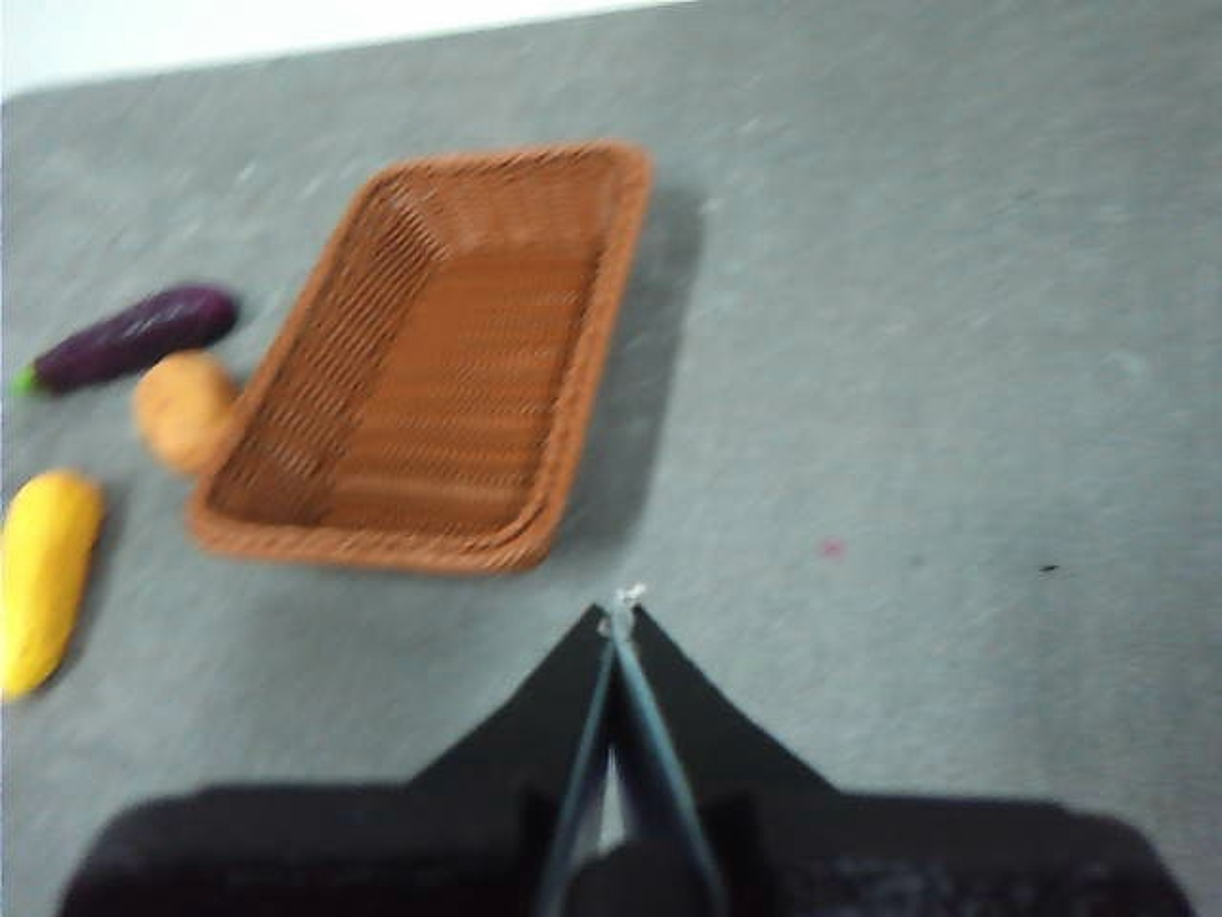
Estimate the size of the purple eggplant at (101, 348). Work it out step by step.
Real size ≈ 15.2 cm
Opposite edges: (16, 381), (232, 299)
Apparent size = √((232 − 16)² + (381 − 299)²) = 231 px
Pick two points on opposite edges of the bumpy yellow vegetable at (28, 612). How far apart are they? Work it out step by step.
Real size ≈ 12.9 cm
Opposite edges: (7, 698), (65, 471)
Apparent size = √((65 − 7)² + (698 − 471)²) = 234 px
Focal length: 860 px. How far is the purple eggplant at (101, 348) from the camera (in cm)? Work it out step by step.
Depth = focal length × real size / apparent size = 860 × 15.2 / 231 = 56.6 cm
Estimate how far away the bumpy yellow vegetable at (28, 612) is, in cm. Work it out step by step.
Depth = focal length × real size / apparent size = 860 × 12.9 / 234 = 47.4 cm
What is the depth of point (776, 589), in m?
0.384
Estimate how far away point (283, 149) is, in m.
0.709
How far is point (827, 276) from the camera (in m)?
0.487
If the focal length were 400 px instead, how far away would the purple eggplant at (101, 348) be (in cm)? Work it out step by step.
Depth = focal length × real size / apparent size = 400 × 15.2 / 231 = 26.3 cm
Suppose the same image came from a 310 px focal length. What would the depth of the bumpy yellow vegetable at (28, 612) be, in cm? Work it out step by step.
Depth = focal length × real size / apparent size = 310 × 12.9 / 234 = 17.1 cm
